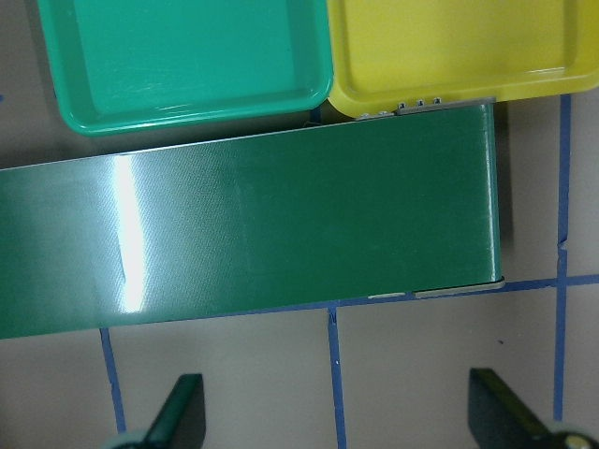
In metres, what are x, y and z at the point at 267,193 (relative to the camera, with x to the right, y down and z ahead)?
(-0.029, -0.026, 0.364)

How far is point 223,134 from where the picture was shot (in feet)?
1.389

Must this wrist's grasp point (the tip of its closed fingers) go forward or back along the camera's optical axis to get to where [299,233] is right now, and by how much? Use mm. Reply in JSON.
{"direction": "forward", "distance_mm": 209}

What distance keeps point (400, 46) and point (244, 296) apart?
26.8 cm

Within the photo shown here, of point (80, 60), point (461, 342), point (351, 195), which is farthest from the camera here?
point (461, 342)

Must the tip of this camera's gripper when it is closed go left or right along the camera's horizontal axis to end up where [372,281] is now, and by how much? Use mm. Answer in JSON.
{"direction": "right", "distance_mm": 49}

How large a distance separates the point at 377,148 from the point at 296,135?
0.220ft

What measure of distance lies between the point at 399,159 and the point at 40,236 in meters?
0.310

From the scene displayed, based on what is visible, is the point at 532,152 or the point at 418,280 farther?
the point at 532,152

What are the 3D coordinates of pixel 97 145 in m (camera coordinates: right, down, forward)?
(-0.200, -0.078, 0.427)

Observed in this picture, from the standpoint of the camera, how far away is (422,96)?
1.258 feet

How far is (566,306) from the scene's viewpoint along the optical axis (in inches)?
17.79

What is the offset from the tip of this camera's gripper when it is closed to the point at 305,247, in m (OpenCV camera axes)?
(-0.008, -0.038, 0.211)

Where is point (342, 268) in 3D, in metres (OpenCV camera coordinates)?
(0.035, 0.038, 0.373)

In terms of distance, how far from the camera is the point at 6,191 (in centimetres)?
36.5

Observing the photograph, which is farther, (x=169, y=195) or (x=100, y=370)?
(x=100, y=370)

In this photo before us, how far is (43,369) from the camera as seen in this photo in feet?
1.571

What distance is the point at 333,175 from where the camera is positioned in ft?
1.180

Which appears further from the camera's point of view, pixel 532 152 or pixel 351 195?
pixel 532 152

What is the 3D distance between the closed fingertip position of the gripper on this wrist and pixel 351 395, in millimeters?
346

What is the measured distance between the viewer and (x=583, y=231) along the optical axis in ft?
1.426

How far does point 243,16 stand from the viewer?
39.5 cm

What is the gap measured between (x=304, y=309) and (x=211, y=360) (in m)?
0.118

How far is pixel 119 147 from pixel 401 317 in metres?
0.334

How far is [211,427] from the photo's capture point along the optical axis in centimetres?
49.0

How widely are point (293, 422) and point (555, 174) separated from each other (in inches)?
14.86

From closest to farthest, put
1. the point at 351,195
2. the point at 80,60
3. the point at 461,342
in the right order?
1. the point at 351,195
2. the point at 80,60
3. the point at 461,342
